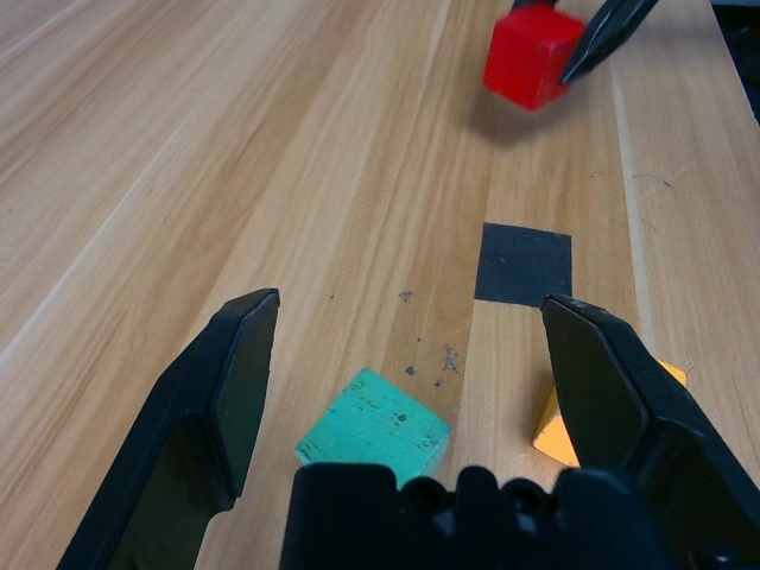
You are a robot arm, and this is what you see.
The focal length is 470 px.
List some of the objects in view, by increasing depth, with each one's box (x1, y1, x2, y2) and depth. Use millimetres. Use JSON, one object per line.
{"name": "green wooden cube", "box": [296, 368, 450, 487], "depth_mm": 168}
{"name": "yellow wooden block", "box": [533, 361, 686, 467], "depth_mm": 185}
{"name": "black square patch", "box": [475, 223, 572, 308], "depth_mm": 258}

